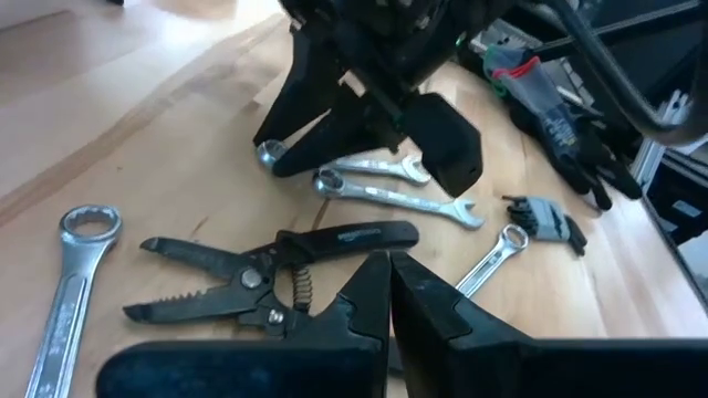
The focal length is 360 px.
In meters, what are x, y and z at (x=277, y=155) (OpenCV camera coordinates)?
(-0.054, -0.032, 0.241)

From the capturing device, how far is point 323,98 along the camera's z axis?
247 mm

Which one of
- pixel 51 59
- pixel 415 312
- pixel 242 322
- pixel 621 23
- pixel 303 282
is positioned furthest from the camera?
pixel 621 23

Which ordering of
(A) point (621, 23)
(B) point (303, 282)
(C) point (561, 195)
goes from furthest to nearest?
(A) point (621, 23) > (C) point (561, 195) > (B) point (303, 282)

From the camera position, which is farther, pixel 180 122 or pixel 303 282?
pixel 180 122

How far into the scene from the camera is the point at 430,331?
0.214ft

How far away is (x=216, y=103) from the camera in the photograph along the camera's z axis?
0.254 metres

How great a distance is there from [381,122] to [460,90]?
11.64 inches

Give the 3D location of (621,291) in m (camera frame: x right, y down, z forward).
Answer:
(0.223, 0.075, 0.300)

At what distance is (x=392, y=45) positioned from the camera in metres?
0.186

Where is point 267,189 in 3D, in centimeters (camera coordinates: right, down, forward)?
(-5.5, -0.8, 21.9)

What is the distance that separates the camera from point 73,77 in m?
0.217

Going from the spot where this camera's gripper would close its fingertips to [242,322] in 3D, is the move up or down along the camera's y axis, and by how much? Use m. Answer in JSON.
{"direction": "down", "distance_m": 0.033}

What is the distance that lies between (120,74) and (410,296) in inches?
9.99

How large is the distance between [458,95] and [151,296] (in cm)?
40.8

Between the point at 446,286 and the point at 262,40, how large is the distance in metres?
0.336

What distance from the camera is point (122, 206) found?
0.573 feet

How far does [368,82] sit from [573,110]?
1.247 feet

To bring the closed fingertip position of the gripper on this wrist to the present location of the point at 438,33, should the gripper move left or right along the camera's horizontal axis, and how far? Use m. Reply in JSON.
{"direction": "right", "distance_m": 0.034}

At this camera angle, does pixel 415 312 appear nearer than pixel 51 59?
Yes

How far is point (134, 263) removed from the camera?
158mm

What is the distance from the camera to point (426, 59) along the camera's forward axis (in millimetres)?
200

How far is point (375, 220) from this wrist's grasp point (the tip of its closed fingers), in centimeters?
12.9

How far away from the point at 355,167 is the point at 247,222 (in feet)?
0.319

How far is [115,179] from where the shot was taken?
0.182 meters

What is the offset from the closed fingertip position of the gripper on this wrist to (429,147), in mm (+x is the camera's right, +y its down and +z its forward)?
(27, -47, 75)

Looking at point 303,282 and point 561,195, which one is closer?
point 303,282
